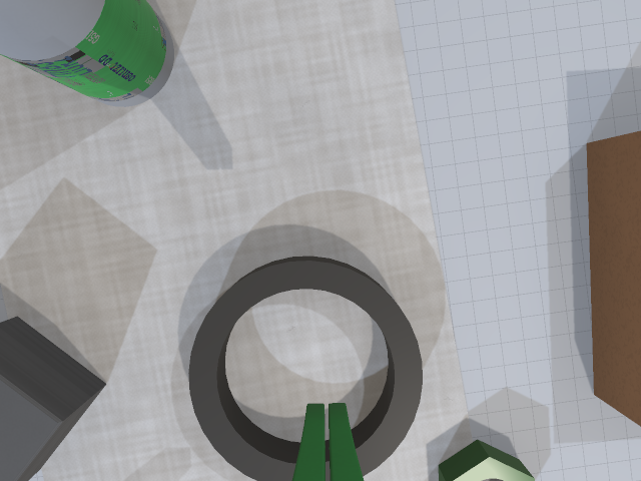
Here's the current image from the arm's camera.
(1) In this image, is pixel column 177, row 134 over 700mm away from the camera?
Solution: no
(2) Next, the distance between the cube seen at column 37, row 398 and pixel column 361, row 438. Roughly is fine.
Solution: ~13cm
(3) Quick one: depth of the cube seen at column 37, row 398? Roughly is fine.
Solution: ~24cm
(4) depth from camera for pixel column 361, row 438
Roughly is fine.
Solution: ~27cm
